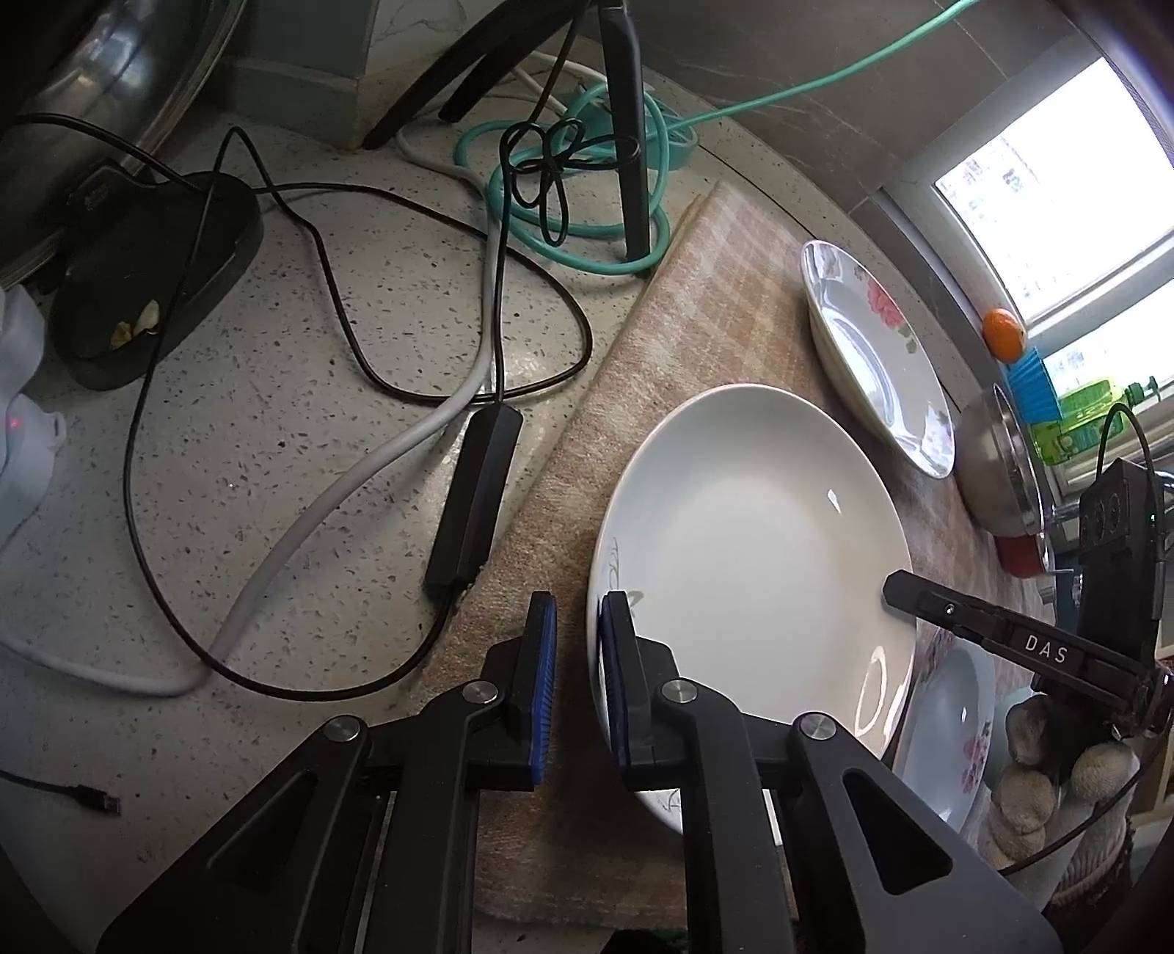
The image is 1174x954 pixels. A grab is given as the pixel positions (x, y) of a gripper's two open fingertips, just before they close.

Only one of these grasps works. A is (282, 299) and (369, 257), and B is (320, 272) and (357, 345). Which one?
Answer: A

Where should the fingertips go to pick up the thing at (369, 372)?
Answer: [[304, 300], [357, 280]]

